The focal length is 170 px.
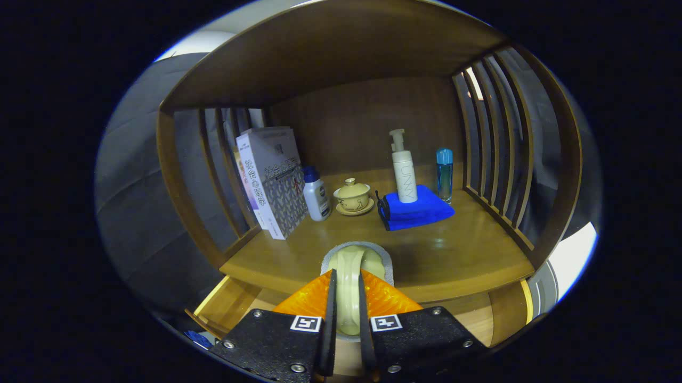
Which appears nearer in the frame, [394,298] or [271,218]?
[394,298]

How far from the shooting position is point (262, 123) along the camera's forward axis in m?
0.41

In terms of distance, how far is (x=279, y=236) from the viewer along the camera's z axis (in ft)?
1.09

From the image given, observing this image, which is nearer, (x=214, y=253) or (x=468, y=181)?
(x=214, y=253)

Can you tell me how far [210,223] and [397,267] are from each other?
0.34 m

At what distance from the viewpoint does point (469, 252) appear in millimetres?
199

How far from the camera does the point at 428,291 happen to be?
164mm

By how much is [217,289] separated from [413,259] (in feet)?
1.16

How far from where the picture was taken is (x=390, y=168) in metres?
0.43

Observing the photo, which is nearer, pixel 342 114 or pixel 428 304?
pixel 428 304

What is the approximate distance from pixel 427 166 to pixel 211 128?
0.52 meters

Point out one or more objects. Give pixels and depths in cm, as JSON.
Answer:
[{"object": "glossy wooden countertop", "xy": [453, 255], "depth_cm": 20.7}, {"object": "smooth beige ceramic lid", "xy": [352, 266], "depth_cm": 13.7}]

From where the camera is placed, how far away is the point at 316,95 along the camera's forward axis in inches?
14.88

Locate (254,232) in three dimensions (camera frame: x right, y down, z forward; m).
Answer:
(-0.215, 0.091, 0.366)

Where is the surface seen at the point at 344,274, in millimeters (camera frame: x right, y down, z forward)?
(-1, 71, 130)

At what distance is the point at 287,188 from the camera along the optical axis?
0.36 meters

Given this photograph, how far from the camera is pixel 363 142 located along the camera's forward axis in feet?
1.37

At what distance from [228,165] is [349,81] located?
14.21 inches
